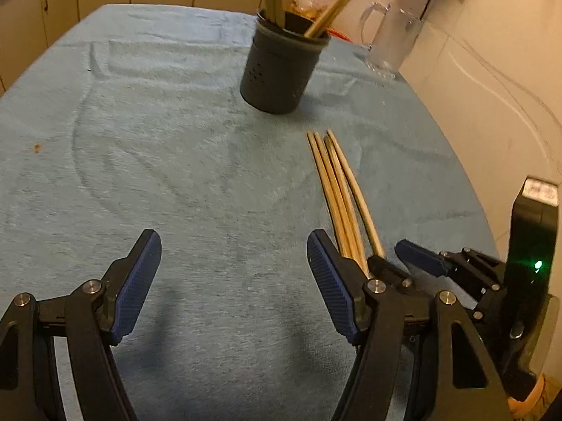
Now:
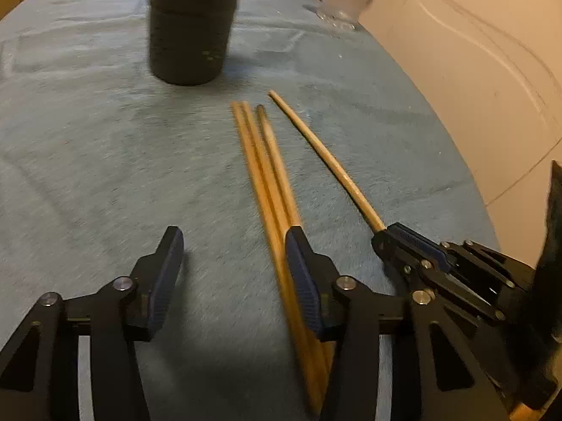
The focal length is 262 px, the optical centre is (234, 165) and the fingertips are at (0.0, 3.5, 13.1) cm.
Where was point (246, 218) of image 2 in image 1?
[320, 215]
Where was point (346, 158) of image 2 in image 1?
[385, 184]
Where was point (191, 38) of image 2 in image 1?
[285, 78]
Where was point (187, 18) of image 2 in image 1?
[285, 63]
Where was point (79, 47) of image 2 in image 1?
[174, 63]
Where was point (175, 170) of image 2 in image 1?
[269, 175]
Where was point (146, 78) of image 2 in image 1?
[240, 102]
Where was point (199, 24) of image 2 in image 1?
[293, 69]
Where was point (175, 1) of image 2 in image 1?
[279, 49]
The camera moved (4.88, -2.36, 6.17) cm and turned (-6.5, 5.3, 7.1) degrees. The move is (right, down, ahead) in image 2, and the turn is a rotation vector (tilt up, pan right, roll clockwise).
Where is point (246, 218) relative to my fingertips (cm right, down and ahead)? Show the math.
In image 1: (320, 215)
Lens distortion: too large to triangulate
Depth ≈ 16.1 cm
Right of the camera = (x - centre x) × depth / focal length = (246 - 234) × 16.1 / 262 = 0.7 cm
Down from the camera = (y - centre y) × depth / focal length = (218 - 165) × 16.1 / 262 = 3.3 cm
Offset = (right, down, depth) - fingertips = (0.7, 3.3, 16.1) - (0.0, 3.5, 13.1) = (0.7, -0.2, 3.0) cm
Would the fingertips close on that exact spot? no
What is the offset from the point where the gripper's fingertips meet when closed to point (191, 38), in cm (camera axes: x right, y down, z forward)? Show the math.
In image 1: (285, 78)
Lens distortion: too large to triangulate
Depth ≈ 18.5 cm
Right of the camera ≈ -3.4 cm
Down from the camera ≈ -9.9 cm
Offset = (right, down, depth) - fingertips = (-3.4, -9.9, 18.5) - (0.0, 3.5, 13.1) = (-3.4, -13.4, 5.4) cm
Would the fingertips close on that exact spot? no
